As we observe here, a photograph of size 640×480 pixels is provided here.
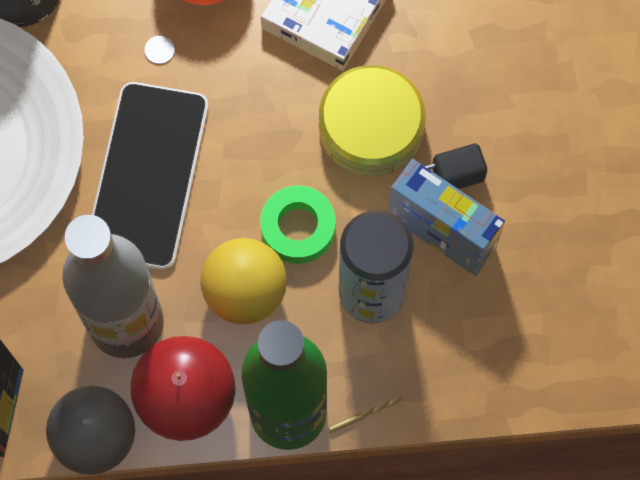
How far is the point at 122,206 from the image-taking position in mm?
1401

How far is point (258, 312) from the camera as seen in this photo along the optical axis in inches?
52.60

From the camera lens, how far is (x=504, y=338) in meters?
1.377

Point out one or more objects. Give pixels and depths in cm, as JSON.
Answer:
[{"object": "phone", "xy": [151, 168], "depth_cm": 141.0}]

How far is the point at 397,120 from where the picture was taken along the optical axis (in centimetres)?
139.2

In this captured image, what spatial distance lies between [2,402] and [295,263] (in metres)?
0.254

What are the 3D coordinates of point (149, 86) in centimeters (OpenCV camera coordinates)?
(-13.9, -12.5, 143.0)

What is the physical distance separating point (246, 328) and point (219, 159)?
5.61 inches

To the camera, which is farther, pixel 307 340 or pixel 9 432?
pixel 9 432

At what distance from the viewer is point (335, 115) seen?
139.4cm

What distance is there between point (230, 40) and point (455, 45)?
18.6 cm

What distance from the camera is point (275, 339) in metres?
1.140

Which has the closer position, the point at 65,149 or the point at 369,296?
the point at 369,296

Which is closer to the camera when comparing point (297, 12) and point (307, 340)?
point (307, 340)

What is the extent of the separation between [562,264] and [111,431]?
14.95 inches

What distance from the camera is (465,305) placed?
1.385 metres

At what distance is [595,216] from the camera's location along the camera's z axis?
140.6 centimetres

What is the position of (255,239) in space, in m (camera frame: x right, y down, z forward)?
(-0.051, 0.000, 1.401)
